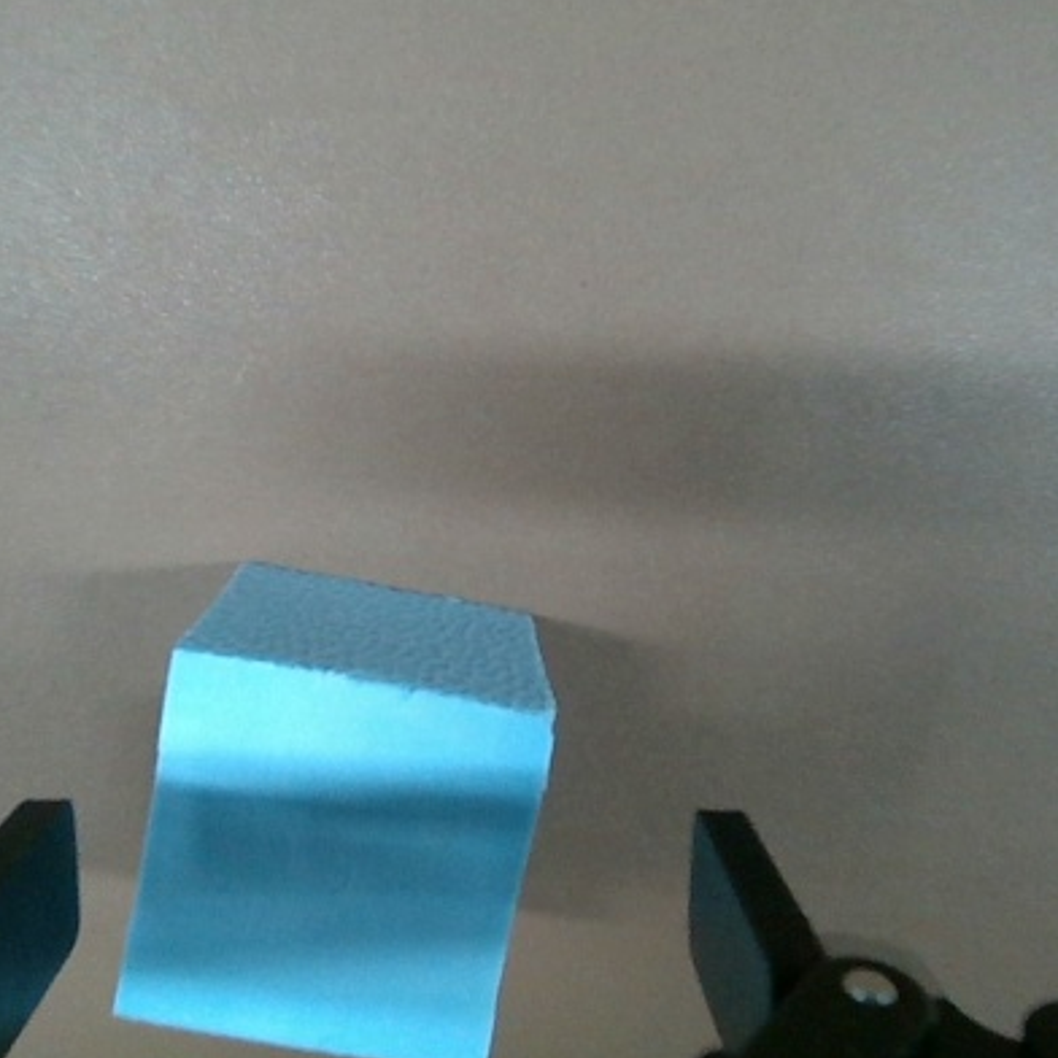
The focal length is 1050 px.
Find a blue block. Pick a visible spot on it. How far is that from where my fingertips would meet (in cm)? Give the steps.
Where the fingertips would meet: pixel (385, 871), depth ~ 16.4 cm
Blue block: pixel (354, 732), depth ~ 14.9 cm
Ahead = object depth - fingertip depth = 14.9 - 16.4 = -1.5 cm
Right of the fingertips ~ -0.3 cm
Down from the fingertips ~ -2.6 cm
Straight-line distance = sqrt(ahead**2 + right**2 + down**2) = sqrt((-1.5)**2 + (-0.3)**2 + (-2.6)**2) = 3.0 cm
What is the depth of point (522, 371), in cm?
19.8
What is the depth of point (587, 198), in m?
0.194
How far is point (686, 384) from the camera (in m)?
0.199
